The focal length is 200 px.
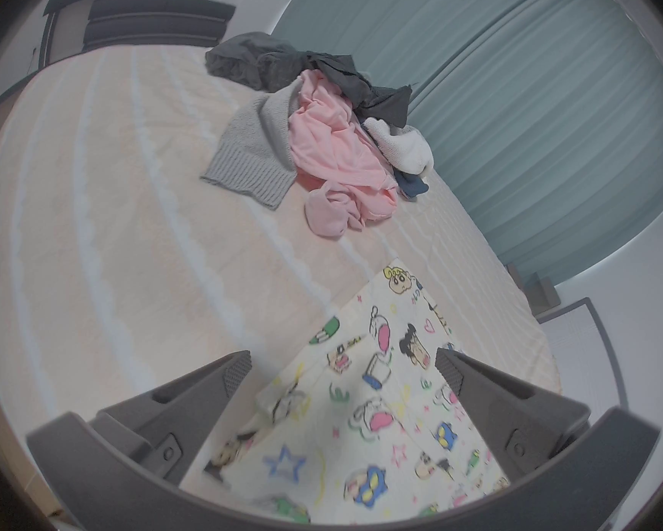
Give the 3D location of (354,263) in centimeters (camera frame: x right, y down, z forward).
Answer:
(2.8, -0.3, 23.6)

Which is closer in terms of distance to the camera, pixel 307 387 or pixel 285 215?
pixel 307 387

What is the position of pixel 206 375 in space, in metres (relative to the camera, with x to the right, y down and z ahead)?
(-0.048, 0.042, 0.063)

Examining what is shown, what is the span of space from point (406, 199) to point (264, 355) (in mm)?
438

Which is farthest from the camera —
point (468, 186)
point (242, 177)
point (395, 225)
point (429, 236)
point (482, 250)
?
point (468, 186)

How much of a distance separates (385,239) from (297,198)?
0.15 metres

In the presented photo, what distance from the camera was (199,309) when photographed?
0.13 metres

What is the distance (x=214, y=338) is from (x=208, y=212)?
0.360 ft

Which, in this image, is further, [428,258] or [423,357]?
[428,258]

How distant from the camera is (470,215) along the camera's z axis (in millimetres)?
1178

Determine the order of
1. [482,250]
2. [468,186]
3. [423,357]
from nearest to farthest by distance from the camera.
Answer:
[423,357], [482,250], [468,186]

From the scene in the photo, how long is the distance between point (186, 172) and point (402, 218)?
1.178 ft

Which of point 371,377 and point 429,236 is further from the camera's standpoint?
point 429,236

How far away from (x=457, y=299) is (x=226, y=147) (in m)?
0.47

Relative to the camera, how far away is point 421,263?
33.2cm

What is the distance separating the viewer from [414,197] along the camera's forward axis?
0.47m

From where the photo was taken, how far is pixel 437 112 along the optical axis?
0.95 meters

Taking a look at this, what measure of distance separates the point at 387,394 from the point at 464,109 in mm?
1506

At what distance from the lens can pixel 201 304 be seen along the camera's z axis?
0.423 ft

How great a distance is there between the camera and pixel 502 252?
1172 mm

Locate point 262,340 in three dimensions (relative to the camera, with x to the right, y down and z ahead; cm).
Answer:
(-5.2, 5.7, 14.2)

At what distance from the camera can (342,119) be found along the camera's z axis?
0.23 m

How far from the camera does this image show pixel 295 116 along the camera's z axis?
20.1 centimetres
